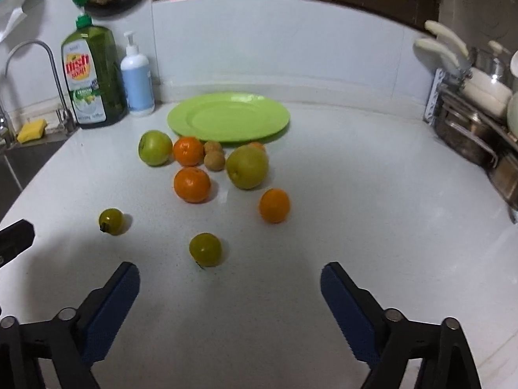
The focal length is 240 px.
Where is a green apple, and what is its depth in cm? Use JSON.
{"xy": [247, 163], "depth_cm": 26.7}
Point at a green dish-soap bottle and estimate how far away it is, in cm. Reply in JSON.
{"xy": [90, 53], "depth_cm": 34.4}
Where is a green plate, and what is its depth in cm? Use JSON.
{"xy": [225, 117], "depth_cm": 43.9}
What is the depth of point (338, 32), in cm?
41.0
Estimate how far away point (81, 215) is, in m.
0.262
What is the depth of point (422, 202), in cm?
26.7
